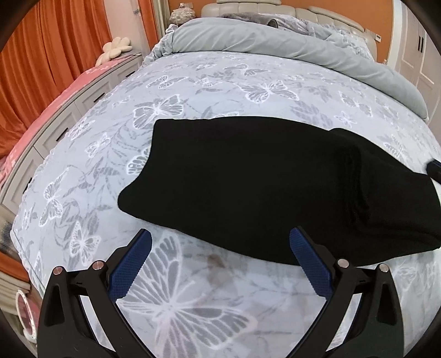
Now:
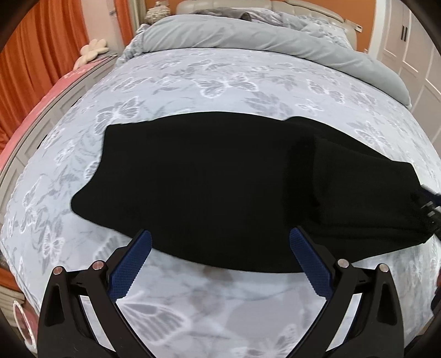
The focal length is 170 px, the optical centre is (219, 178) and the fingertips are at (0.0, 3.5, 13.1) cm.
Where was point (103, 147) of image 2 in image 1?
[151, 141]
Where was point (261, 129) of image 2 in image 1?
[310, 137]
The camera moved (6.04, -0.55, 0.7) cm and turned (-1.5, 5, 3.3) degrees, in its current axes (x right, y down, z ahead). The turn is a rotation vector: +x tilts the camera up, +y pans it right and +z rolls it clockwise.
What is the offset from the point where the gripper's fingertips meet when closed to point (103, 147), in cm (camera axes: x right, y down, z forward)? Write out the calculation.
Same point in image 1: (151, 141)
Lens distortion: too large to triangulate
Depth ~ 22.0 cm
Right of the camera ~ -18.4 cm
Down from the camera ~ -5.0 cm
From the fingertips = (right, down, depth) - fingertips = (-18.4, -5.0, 22.0) - (0.0, 3.5, 13.1) = (-18.4, -8.5, 8.9) cm
Between the fingers? no
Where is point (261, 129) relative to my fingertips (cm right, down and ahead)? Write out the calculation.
Same point in image 1: (310, 137)
Lens distortion: too large to triangulate
Depth ~ 20.6 cm
Right of the camera ~ 5.4 cm
Down from the camera ~ -6.3 cm
From the fingertips = (right, down, depth) - fingertips = (5.4, -6.3, 20.6) - (0.0, 3.5, 13.1) = (5.4, -9.8, 7.5) cm
Between the fingers? no
